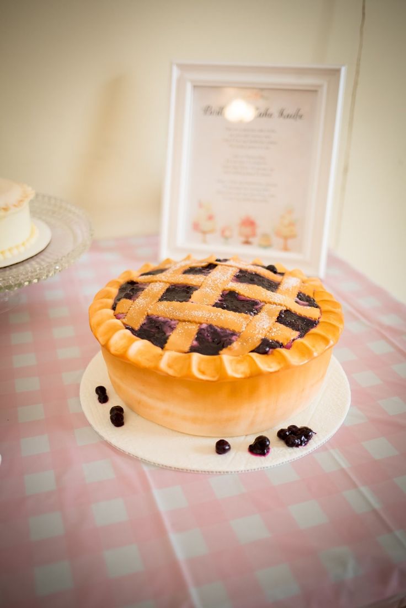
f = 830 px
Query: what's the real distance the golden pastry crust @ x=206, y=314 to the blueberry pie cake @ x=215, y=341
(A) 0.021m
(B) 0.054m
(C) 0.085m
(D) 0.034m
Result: D
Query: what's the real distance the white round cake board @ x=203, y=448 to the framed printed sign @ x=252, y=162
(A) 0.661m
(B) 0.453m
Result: B
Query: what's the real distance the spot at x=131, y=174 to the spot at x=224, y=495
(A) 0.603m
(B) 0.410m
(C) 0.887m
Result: A
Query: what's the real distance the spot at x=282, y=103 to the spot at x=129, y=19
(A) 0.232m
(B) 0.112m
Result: A
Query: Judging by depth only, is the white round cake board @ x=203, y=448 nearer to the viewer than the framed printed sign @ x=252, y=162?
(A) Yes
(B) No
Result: A
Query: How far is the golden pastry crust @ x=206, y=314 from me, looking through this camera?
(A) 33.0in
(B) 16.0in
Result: A
